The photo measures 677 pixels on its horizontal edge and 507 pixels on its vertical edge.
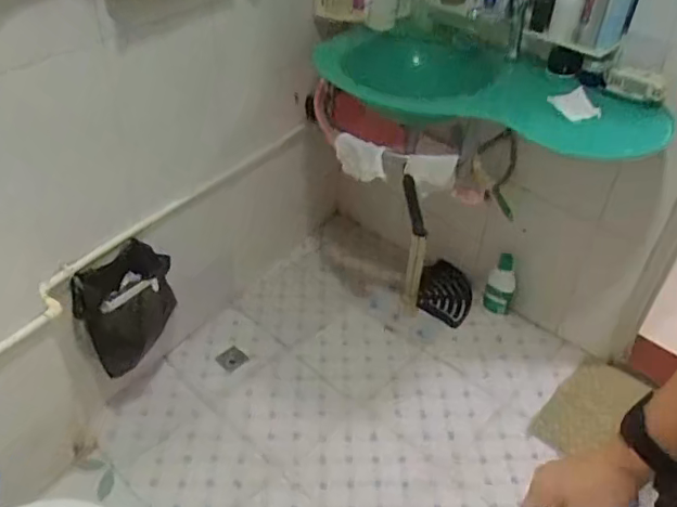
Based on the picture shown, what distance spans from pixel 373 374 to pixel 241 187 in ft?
2.327

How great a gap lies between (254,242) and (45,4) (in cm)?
108.4

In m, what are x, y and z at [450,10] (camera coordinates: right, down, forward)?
(0.263, -0.569, 1.410)

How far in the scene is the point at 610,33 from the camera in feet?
4.180

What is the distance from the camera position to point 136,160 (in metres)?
1.589

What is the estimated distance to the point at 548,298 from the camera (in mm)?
1842

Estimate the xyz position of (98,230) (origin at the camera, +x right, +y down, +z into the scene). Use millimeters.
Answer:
(-647, -63, 1623)

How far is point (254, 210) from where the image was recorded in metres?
1.950

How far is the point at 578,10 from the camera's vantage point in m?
1.225

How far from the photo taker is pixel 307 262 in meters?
2.055

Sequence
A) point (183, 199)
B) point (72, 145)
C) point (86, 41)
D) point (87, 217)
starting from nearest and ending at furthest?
point (86, 41) < point (72, 145) < point (87, 217) < point (183, 199)

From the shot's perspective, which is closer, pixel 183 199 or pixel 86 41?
pixel 86 41

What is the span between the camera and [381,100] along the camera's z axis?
1.441m

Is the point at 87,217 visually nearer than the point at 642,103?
No

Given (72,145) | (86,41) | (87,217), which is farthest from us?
(87,217)

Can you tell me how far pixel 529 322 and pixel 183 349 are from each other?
1047 millimetres

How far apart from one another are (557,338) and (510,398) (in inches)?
10.50

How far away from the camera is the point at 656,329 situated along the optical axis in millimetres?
1770

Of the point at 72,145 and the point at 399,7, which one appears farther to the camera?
the point at 399,7

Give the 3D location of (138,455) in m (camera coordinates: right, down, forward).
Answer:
(-0.526, 0.531, 1.584)

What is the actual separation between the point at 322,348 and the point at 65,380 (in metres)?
0.751

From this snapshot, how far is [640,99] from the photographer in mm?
1261

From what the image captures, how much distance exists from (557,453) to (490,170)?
735 millimetres
